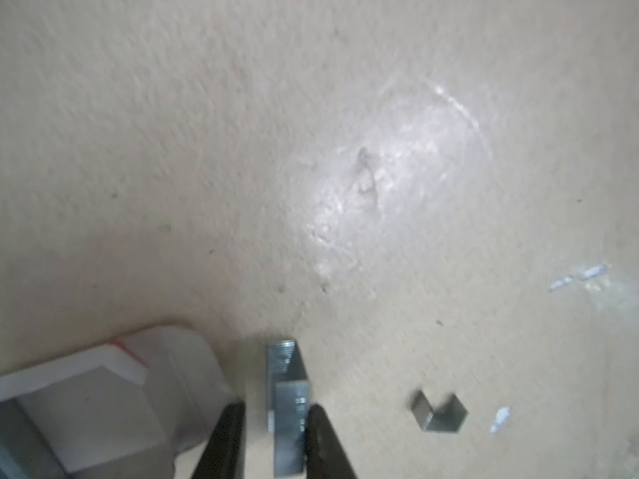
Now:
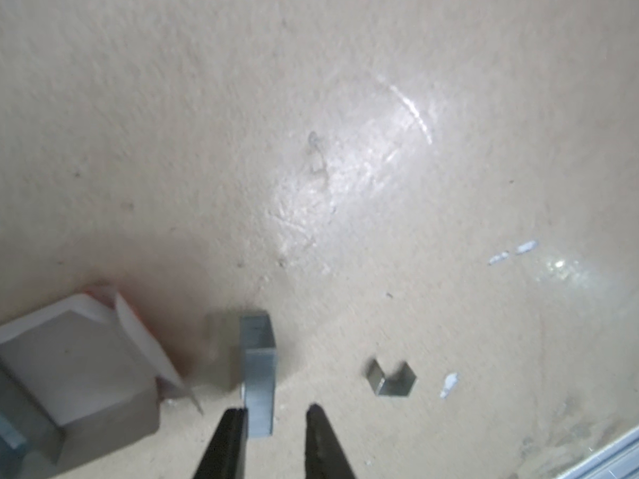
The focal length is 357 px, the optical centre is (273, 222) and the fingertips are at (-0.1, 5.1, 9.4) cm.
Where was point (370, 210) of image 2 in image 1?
[422, 232]
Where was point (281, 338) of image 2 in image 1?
[319, 367]
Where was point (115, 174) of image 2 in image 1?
[154, 194]
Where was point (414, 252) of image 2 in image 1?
[468, 277]
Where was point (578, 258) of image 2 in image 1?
out of view
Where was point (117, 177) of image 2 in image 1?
[155, 197]
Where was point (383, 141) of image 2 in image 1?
[439, 158]
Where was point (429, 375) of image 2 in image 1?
[479, 408]
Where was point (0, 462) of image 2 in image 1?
out of view
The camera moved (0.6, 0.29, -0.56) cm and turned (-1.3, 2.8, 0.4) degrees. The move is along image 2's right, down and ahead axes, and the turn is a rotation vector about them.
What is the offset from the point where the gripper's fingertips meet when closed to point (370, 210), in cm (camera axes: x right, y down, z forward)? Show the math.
In image 1: (422, 232)
Lens distortion: small
Corrected for the turn = (422, 232) rotated by (1.3, -2.8, -0.4) degrees = (402, 223)
Parallax in x = 402 - 370 = 32 px
Pixels from centre = 402 - 273 = 129 px
Depth = (focal length * move right - pixels from centre * move ahead) / parallax = (357 * 0.6 - 129 * (-0.56)) / 32 = (214.2 - (-72.24)) / 32 = 286.44 / 32 = 9.0 cm
Right of the camera = (x - centre x) * depth / focal length = (370 - 273) * 9.0 / 357 = 2.4 cm
Down from the camera = (y - centre y) * depth / focal length = (210 - 222) * 9.0 / 357 = -0.3 cm
Offset = (right, down, depth) - fingertips = (2.4, -0.3, 9.0) - (-0.1, 5.1, 9.4) = (2.5, -5.4, -0.4) cm
Would the fingertips close on that exact spot? no
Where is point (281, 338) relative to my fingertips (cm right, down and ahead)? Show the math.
In image 1: (319, 367)
Lens distortion: small
Corrected for the turn = (319, 367) rotated by (1.3, -2.8, -0.4) degrees = (302, 357)
Parallax in x = 302 - 281 = 21 px
Pixels from centre = 302 - 273 = 29 px
Depth = (focal length * move right - pixels from centre * move ahead) / parallax = (357 * 0.6 - 29 * (-0.56)) / 21 = (214.2 - (-16.24)) / 21 = 230.44 / 21 = 11.0 cm
Right of the camera ~ 0.3 cm
Down from the camera ~ 3.3 cm
Offset = (right, down, depth) - fingertips = (0.3, 3.3, 11.0) - (-0.1, 5.1, 9.4) = (0.4, -1.8, 1.6) cm
Would the fingertips close on that exact spot? no
